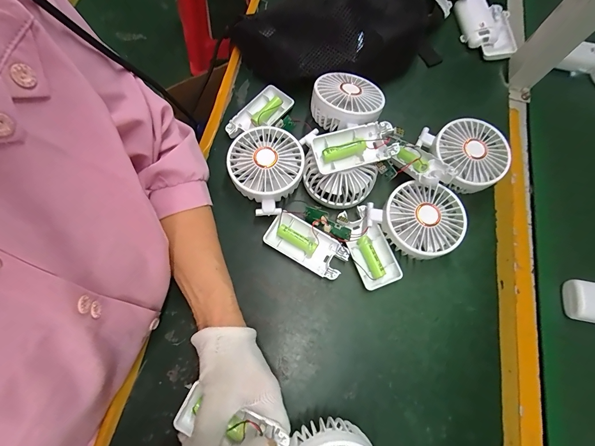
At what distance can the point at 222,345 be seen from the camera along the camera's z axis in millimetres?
263

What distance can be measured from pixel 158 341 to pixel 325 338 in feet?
0.582

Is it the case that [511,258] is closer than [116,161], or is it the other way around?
[116,161]

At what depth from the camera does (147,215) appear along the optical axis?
0.836 feet

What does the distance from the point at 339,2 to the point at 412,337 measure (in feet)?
1.354

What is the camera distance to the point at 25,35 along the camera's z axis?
178 mm

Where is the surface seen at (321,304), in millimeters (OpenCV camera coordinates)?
(27, 91, 346)

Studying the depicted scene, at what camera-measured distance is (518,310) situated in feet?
1.167

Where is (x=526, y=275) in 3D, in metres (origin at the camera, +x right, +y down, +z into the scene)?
(0.272, 0.062, 0.366)

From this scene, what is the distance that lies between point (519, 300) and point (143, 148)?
43.4 centimetres

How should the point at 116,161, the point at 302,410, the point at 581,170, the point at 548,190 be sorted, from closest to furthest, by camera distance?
the point at 116,161 < the point at 302,410 < the point at 581,170 < the point at 548,190

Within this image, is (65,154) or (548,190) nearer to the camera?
(65,154)

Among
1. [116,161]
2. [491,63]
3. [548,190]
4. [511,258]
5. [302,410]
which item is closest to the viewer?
[116,161]

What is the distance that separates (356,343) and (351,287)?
59 millimetres

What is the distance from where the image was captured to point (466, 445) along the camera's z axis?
1.009ft

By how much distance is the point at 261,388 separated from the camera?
0.261 meters

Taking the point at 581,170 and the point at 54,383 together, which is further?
the point at 581,170

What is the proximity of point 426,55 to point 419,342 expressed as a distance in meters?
0.398

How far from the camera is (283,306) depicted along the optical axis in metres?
0.343

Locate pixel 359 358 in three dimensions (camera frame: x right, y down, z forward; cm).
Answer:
(6.6, 14.5, 32.8)

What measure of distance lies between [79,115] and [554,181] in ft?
2.815

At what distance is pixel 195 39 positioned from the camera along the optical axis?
107.8cm

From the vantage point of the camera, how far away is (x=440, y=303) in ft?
1.147
